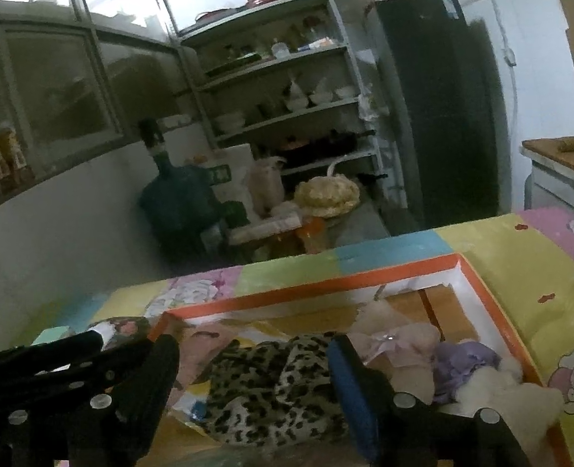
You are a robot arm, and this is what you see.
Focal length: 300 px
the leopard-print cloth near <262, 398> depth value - 13.5 cm
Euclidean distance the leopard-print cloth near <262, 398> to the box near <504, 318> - 16.4 cm
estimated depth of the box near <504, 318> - 16.1 cm
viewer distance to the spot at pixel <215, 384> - 15.2 cm
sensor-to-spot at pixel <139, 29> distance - 147.3 cm
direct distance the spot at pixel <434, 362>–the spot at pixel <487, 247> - 20.7 cm
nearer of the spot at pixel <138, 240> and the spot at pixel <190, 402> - the spot at pixel <190, 402>
